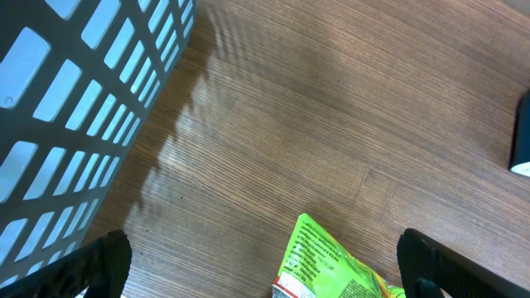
Operator: Teleop check — nudging the hand 5.6 inches forward, would it still be short of the green packet located at (320, 272)? Return JSON.
Robot: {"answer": false}
Operator: In this wrist-cam shot, should you move up or down to point straight at the green packet located at (320, 272)? Return JSON.
Robot: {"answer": "down"}
Operator: Which way, and how far, should the hand shift sideways to be centered on the green packet located at (320, 272) in inches? Return JSON. Use signs: + is right.
Robot: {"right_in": 2.0}
